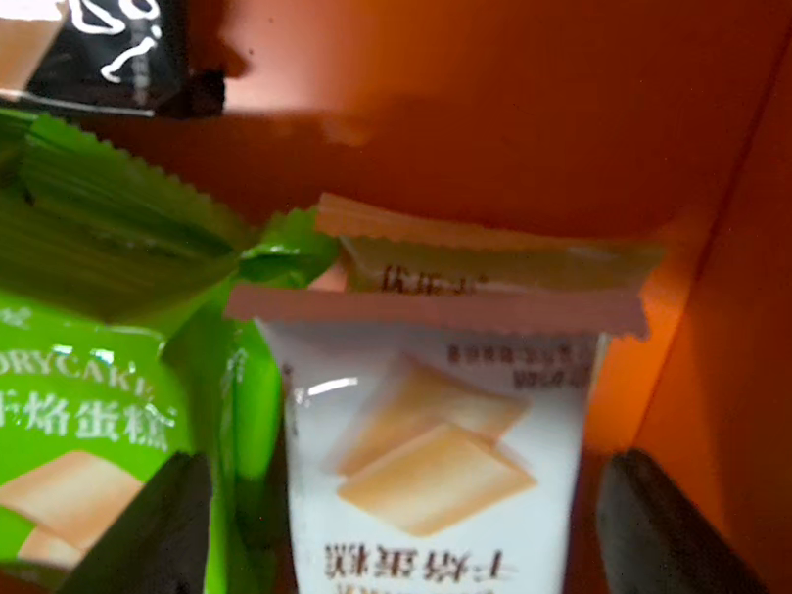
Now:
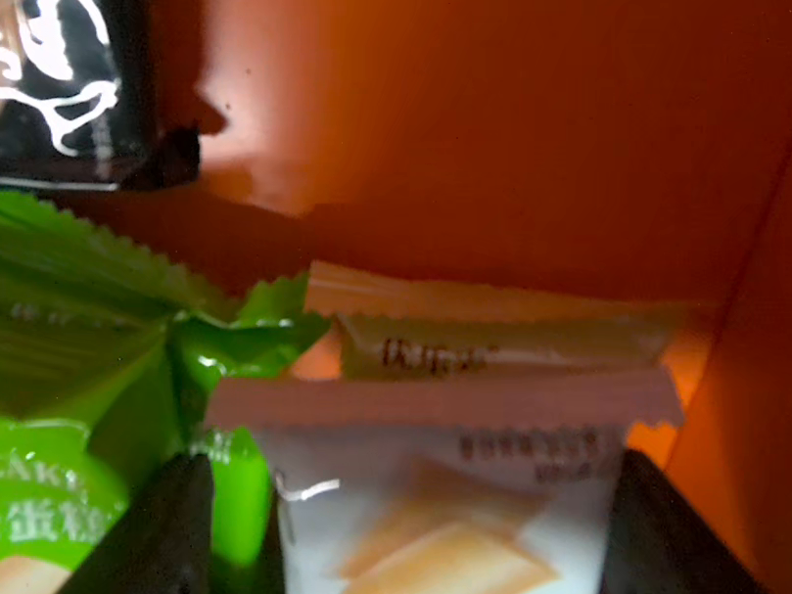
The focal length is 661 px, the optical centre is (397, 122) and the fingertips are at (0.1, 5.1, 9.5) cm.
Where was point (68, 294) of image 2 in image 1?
[111, 219]
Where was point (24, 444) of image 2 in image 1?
[105, 346]
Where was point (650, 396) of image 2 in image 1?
[618, 313]
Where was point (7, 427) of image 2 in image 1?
[93, 329]
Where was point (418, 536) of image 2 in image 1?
[408, 437]
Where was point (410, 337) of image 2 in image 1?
[408, 264]
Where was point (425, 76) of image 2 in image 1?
[428, 28]
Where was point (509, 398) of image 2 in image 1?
[491, 308]
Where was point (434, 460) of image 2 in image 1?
[423, 362]
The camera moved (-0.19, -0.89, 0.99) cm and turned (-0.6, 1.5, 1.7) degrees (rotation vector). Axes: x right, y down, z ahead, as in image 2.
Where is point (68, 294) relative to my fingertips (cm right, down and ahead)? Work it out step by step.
Same point in image 1: (111, 219)
Lens distortion: small
Corrected for the turn = (111, 219) rotated by (0.6, -1.5, -1.7) degrees = (94, 222)
Disparity in y = 222 - 294 = -72 px
Pixels from centre = 222 - 122 = 100 px
Depth = (focal length * move down - pixels from centre * move ahead) / disparity = (661 * (-0.89) - 100 * 0.99) / (-72) = (-588.29 - 99) / (-72) = -687.29 / (-72) = 9.5 cm
Right of the camera: about -4.8 cm
Down from the camera: about 2.3 cm
From the fingertips = (right, down, depth) - fingertips = (-4.8, 2.3, 9.5) - (0.1, 5.1, 9.5) = (-4.9, -2.8, 0.0) cm
Is that point where the fingertips would close? no
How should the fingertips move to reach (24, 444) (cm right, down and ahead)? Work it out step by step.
Same point in image 1: (105, 346)
Lens distortion: small
Corrected for the turn = (105, 346) rotated by (0.6, -1.5, -1.7) degrees = (92, 350)
Disparity in y = 350 - 444 = -94 px
Pixels from centre = 350 - 122 = 228 px
Depth = (focal length * move down - pixels from centre * move ahead) / disparity = (661 * (-0.89) - 228 * 0.99) / (-94) = (-588.29 - 225.72) / (-94) = -814.01 / (-94) = 8.7 cm
Right of the camera: about -4.9 cm
Down from the camera: about 3.9 cm
From the fingertips = (right, down, depth) - fingertips = (-4.9, 3.9, 8.7) - (0.1, 5.1, 9.5) = (-5.0, -1.2, -0.8) cm
Is that point where the fingertips would close? maybe
